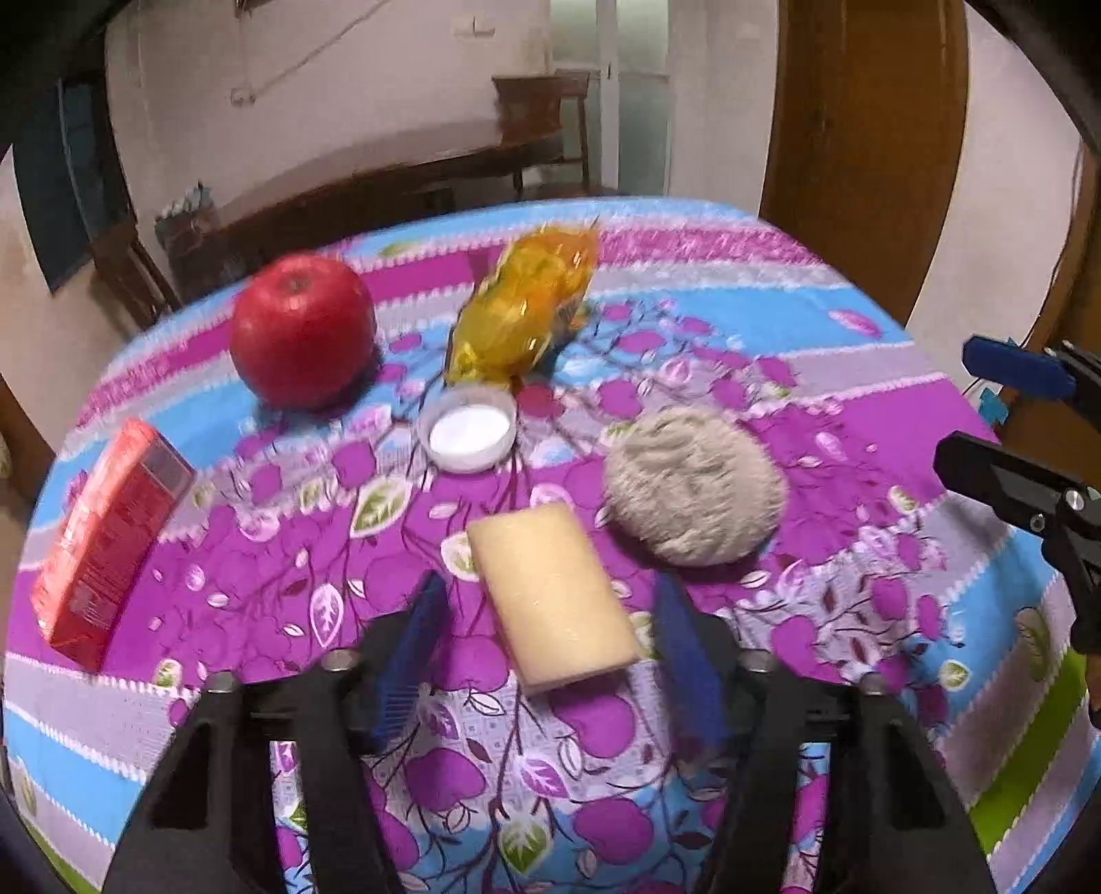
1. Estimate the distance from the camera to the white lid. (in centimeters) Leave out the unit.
17.2
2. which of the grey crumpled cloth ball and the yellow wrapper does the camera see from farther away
yellow wrapper
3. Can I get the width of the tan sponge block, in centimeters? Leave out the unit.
3.0
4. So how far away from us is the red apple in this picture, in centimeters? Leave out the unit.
15.3
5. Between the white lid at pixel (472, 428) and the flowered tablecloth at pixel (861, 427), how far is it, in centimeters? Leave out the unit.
18.9
